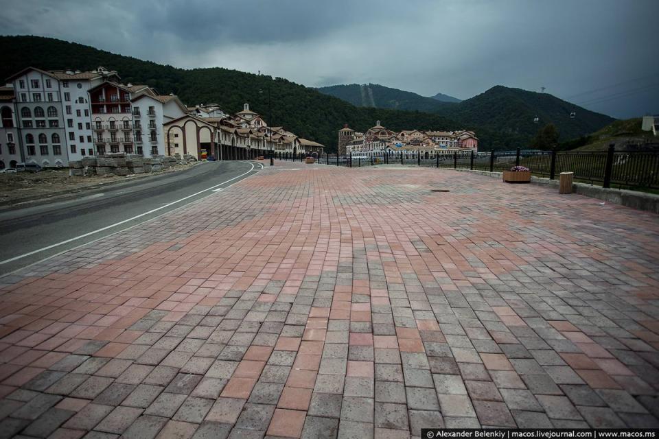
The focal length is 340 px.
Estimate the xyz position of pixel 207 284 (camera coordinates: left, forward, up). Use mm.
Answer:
(1492, 4105, -794)

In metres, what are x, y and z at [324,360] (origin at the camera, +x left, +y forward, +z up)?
(0.04, 2.61, -1.10)

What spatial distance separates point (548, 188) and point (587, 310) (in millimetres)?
10362

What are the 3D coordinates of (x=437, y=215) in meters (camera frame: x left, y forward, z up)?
(-2.49, 7.74, 0.09)

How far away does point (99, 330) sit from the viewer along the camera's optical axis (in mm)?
3113

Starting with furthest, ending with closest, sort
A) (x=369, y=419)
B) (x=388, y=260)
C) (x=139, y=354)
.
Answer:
(x=388, y=260) → (x=139, y=354) → (x=369, y=419)

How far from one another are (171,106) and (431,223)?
84463 mm

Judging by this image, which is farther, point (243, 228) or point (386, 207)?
point (386, 207)

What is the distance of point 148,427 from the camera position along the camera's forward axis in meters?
2.02

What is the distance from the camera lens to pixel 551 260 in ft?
15.5

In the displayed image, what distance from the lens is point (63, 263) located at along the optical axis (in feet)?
16.5

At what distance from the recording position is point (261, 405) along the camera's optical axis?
2.17 m

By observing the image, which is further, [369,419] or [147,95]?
[147,95]

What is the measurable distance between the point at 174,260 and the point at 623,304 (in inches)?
220

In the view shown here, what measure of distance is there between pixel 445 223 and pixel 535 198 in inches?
188

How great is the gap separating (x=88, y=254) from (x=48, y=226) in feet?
11.7

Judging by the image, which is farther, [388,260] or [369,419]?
[388,260]

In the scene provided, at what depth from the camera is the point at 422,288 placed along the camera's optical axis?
12.7 ft

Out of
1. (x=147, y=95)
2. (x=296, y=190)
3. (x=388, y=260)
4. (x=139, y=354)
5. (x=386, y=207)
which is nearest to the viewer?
(x=139, y=354)

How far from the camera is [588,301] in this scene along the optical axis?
352 cm

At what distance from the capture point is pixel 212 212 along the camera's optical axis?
28.6 ft

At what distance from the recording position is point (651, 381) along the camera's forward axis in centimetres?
231

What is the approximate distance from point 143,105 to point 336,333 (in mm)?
81756
